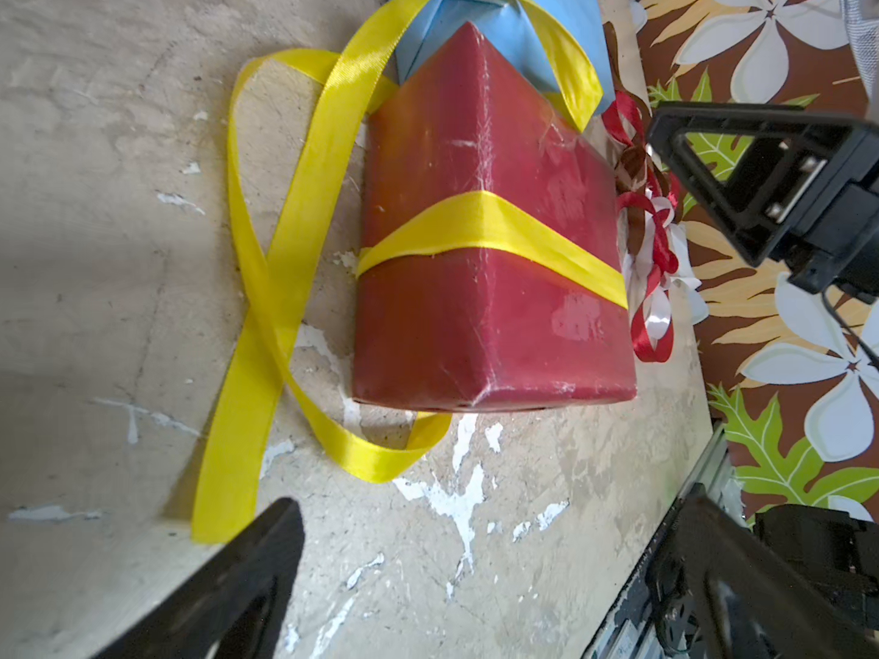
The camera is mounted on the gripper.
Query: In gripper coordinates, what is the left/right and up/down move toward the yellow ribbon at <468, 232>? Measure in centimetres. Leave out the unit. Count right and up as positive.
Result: (-1.0, 4.1)
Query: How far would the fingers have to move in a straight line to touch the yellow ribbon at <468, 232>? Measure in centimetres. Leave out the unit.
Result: 8.3
